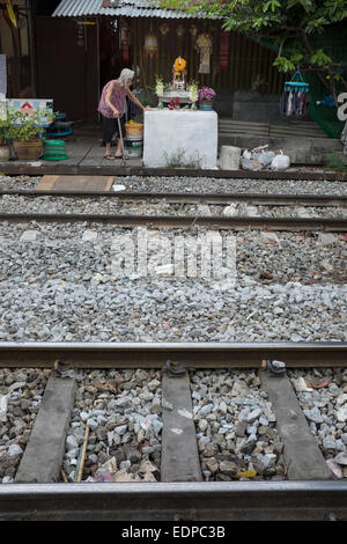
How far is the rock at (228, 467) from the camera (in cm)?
293.0
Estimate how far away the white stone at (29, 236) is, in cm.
649.6
